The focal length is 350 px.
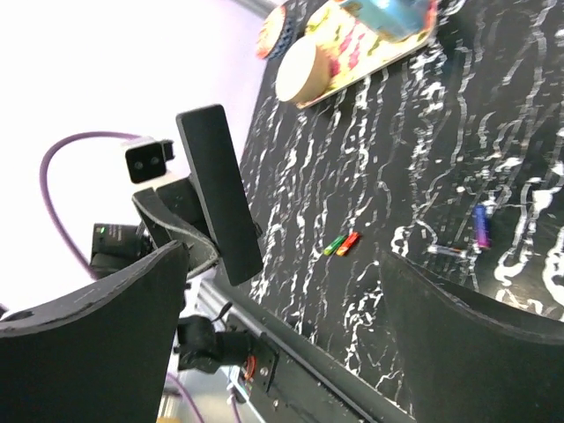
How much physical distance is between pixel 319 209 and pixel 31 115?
1.970ft

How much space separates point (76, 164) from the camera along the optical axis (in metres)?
0.729

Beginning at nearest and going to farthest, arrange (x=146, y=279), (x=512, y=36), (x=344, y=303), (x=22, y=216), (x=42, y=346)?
(x=42, y=346), (x=146, y=279), (x=512, y=36), (x=344, y=303), (x=22, y=216)

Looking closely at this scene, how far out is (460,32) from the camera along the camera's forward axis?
42.6cm

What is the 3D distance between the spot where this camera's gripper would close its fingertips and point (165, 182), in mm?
258

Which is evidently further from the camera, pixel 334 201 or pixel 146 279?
pixel 334 201

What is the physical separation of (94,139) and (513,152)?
76.0cm

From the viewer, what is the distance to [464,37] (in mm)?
418

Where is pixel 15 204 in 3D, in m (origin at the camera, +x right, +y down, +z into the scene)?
(-0.542, -0.021, 0.684)

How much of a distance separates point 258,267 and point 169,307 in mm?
180

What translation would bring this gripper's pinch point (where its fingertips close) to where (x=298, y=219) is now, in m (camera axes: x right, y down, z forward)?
(0.025, -0.011, 0.475)

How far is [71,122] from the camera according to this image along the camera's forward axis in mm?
713

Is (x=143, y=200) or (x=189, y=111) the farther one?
(x=143, y=200)

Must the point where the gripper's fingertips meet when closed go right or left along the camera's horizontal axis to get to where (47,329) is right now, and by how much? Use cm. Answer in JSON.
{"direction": "left", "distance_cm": 4.6}

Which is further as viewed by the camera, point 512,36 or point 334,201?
point 334,201

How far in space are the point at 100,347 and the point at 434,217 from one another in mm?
390

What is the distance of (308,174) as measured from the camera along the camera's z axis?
627 millimetres

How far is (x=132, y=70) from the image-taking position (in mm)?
757

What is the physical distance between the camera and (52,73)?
2.248 feet

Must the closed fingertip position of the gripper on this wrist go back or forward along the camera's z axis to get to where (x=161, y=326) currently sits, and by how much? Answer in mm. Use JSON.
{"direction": "back", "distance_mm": 30}

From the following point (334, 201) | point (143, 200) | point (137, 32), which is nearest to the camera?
point (143, 200)

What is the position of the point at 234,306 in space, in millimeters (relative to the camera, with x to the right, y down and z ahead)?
(-109, 196, 745)

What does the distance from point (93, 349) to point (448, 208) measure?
1.277 ft

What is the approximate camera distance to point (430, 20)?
1.465ft

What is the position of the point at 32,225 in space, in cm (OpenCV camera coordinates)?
(-52.3, 2.0, 70.4)

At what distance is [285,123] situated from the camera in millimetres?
734

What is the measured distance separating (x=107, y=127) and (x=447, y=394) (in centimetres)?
85.2
